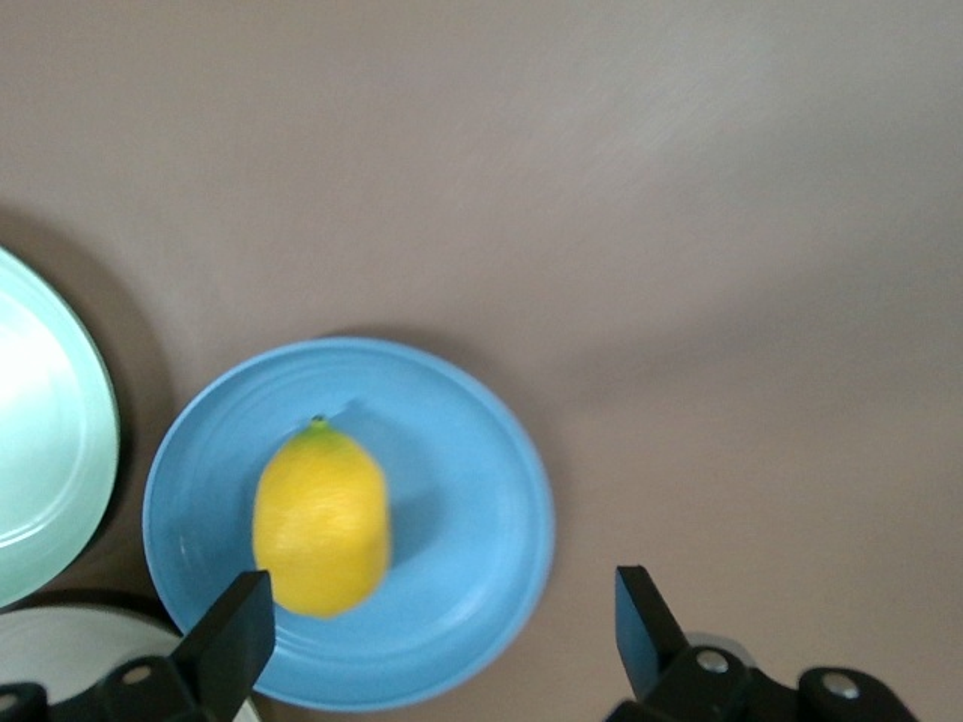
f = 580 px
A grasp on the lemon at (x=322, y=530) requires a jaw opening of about 6 cm.
